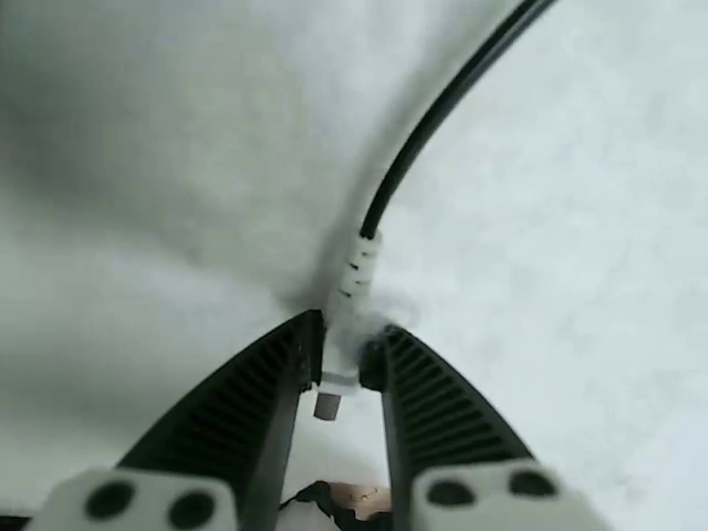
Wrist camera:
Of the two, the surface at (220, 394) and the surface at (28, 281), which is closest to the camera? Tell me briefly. Closer: the surface at (220, 394)
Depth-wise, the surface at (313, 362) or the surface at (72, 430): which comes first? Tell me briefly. The surface at (313, 362), it seems.
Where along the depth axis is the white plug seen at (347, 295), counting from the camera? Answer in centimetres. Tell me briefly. Looks like 12.4 centimetres.
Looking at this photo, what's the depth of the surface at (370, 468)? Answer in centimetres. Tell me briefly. About 18.0 centimetres.
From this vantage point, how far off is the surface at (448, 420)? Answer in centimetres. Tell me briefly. Estimated at 9.5 centimetres.
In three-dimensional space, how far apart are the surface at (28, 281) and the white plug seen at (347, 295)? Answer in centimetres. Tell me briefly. Around 8.1 centimetres, point to point.
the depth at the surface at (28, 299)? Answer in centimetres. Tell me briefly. Roughly 13.0 centimetres.
